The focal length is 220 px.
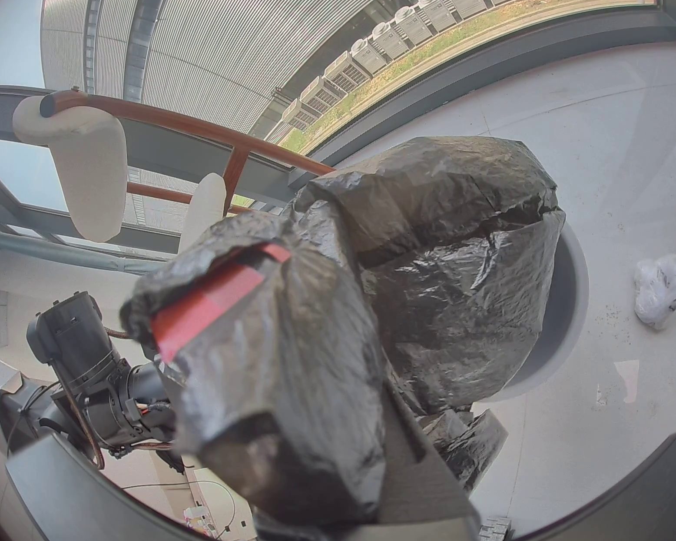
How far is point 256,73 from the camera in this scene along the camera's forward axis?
19.43 inches

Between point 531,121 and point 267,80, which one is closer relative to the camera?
point 531,121

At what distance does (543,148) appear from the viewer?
11.53 inches

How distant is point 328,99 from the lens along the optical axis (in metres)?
0.593

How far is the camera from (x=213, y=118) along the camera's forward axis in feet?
2.136

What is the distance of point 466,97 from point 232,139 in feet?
1.796

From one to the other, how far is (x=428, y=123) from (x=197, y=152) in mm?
783

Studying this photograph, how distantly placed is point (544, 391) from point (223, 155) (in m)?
1.146

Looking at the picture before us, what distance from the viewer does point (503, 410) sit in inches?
12.49

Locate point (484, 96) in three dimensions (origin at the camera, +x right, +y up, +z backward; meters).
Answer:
(0.341, 0.420, -0.382)

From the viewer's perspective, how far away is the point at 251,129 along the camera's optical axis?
0.725 metres

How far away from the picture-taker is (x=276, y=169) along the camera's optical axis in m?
0.913

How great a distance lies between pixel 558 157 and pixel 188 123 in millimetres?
662

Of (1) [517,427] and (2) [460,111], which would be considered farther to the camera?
(2) [460,111]

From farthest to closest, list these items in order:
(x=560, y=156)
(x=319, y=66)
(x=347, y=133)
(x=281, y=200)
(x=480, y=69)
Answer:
(x=281, y=200), (x=347, y=133), (x=319, y=66), (x=480, y=69), (x=560, y=156)

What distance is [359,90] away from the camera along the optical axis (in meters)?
0.548

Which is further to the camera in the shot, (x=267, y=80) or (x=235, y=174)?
(x=267, y=80)

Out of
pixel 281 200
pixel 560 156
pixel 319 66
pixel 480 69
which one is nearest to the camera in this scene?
pixel 560 156

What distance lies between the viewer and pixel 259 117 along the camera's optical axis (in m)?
0.664

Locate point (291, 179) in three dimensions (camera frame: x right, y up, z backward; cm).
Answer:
(-20.5, 38.7, -92.6)

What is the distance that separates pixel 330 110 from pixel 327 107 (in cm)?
1.6

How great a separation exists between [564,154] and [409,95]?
42.4cm

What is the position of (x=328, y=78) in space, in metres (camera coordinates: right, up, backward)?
(-0.042, 0.535, -0.515)
